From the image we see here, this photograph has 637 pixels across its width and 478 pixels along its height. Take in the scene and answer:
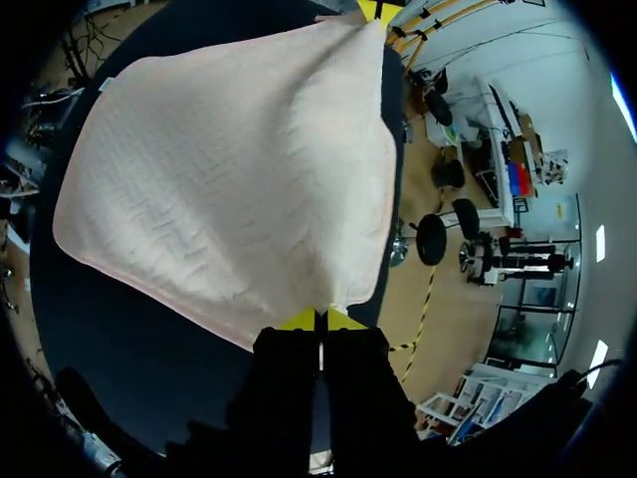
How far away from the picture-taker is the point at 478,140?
186.4cm

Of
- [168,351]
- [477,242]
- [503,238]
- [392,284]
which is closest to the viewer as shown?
[168,351]

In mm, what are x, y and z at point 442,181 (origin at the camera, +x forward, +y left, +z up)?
(1621, -1067, 497)

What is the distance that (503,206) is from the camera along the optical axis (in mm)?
1081

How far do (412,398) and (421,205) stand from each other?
79.82 inches

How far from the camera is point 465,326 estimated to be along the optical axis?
7.014 ft

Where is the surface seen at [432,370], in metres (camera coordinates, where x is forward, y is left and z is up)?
(1.775, -1.229, -1.509)

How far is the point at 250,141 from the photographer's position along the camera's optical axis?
15.5cm

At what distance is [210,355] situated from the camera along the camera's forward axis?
232mm

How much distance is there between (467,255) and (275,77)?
251.5 cm

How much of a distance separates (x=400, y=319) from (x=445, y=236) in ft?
2.41

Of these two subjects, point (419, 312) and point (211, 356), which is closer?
point (211, 356)

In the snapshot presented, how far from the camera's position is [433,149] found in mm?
1734

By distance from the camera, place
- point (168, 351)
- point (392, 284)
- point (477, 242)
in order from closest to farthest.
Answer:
1. point (168, 351)
2. point (392, 284)
3. point (477, 242)

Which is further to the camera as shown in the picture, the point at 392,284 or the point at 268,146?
the point at 392,284

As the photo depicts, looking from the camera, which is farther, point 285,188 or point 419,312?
point 419,312

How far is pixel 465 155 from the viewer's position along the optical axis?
83.13 inches

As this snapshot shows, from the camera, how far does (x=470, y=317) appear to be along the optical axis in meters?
2.21

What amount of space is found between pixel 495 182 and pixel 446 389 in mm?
3050

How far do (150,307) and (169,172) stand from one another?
0.19 m

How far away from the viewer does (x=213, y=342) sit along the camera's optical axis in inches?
9.29

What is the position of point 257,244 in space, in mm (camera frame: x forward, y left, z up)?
(150, 49, -5)

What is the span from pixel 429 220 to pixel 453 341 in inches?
75.09
